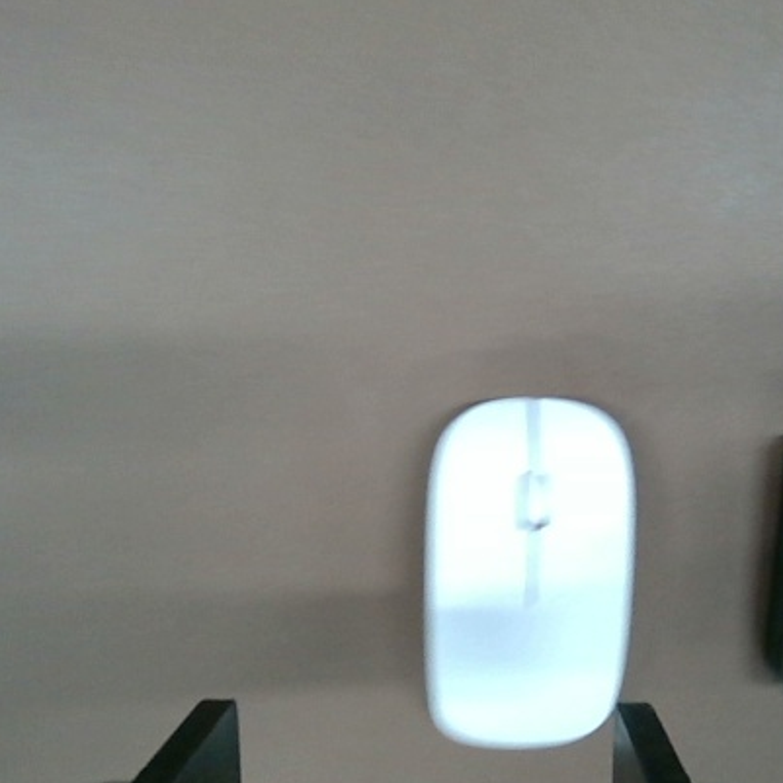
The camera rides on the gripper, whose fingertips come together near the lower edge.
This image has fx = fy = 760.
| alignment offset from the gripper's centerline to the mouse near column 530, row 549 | right by 1.0 inches and up by 1.4 inches |
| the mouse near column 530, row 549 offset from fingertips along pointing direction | 1.9 inches |
